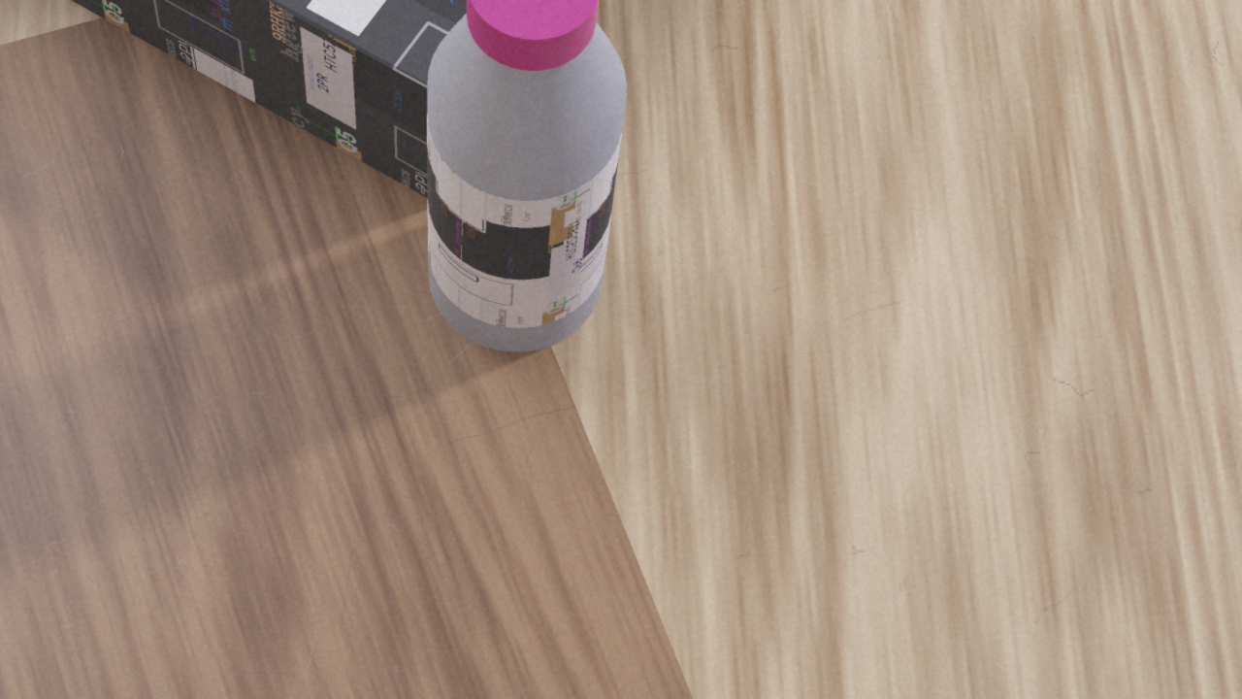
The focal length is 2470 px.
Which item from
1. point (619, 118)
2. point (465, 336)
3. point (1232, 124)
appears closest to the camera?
point (619, 118)

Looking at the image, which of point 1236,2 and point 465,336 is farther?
point 1236,2

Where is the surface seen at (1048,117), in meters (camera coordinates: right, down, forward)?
(0.124, -0.067, 0.718)

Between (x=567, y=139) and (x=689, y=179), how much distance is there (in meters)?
0.12

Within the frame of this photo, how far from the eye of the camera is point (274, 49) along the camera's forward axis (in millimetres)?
668

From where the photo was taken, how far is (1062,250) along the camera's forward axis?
0.70m

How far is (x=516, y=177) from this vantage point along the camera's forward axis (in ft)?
1.93

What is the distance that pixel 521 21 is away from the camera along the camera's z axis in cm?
55.2

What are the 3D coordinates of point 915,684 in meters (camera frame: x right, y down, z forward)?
(0.076, 0.087, 0.640)

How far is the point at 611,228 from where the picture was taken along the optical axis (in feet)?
2.27

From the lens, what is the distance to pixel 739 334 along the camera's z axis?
2.234 ft

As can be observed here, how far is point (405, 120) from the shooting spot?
2.168ft

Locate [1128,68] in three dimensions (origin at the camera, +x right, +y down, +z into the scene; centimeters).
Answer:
(15.0, -8.3, 72.8)

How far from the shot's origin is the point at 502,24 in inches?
21.72

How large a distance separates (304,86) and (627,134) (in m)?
0.09

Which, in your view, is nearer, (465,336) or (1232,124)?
(465,336)

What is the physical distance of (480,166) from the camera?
588 millimetres

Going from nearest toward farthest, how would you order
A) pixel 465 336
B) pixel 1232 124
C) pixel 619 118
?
pixel 619 118 < pixel 465 336 < pixel 1232 124

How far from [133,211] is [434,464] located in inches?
4.46

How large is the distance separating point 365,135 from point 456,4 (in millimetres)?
52

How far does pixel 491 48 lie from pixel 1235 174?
26.0 cm
